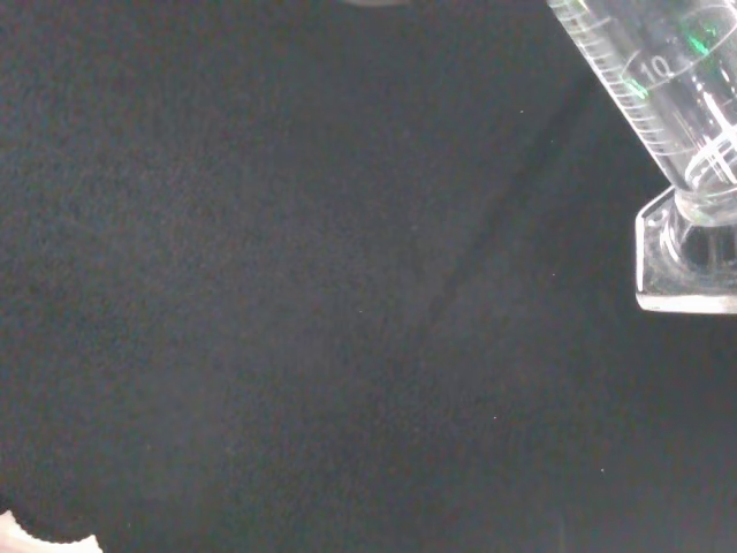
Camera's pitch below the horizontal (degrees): 68°
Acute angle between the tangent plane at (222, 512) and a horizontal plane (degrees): 0°
